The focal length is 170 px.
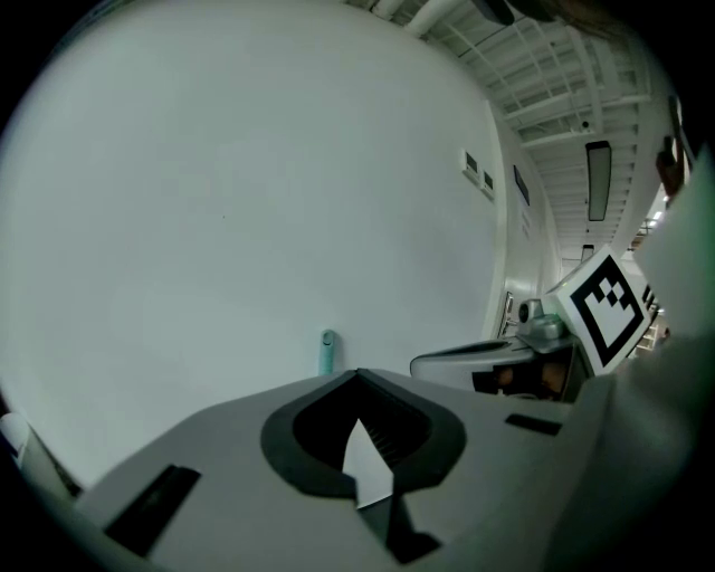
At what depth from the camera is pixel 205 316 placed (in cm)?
18.4

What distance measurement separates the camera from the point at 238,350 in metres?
0.207

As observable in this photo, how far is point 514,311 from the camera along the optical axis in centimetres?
67.8

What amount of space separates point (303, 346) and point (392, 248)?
0.230m

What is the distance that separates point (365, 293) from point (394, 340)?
12.3cm

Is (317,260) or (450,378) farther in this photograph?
(317,260)

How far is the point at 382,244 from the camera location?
0.294 meters

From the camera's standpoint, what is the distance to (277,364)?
234mm

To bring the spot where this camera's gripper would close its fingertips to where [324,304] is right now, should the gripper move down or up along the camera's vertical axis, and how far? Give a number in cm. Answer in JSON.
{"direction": "up", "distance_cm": 2.4}

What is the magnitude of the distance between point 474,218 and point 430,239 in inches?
8.86

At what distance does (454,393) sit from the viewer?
0.065 meters

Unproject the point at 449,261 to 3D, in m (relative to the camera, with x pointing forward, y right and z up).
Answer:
(0.385, 0.225, 0.059)

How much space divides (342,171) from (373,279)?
0.631ft

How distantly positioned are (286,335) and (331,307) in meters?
0.081

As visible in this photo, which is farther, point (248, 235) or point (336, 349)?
point (336, 349)

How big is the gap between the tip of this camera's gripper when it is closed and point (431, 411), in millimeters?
60

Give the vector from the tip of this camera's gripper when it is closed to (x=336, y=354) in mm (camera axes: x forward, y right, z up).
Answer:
(167, -46, -66)

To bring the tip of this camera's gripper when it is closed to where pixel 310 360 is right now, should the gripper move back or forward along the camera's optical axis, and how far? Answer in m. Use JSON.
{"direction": "forward", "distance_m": 0.147}

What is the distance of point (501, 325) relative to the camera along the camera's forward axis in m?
0.606

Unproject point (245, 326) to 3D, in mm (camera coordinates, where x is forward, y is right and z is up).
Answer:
(210, -161, -58)

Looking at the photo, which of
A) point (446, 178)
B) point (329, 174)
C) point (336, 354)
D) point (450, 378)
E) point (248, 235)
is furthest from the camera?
point (446, 178)

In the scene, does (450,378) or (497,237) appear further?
(497,237)

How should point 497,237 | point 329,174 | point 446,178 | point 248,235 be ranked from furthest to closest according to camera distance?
point 497,237, point 446,178, point 329,174, point 248,235

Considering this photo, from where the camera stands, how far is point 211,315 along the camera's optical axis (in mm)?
188

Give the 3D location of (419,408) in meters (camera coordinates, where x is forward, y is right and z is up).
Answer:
(0.057, 0.024, -0.049)

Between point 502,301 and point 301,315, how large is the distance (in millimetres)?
762

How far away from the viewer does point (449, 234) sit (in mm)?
376
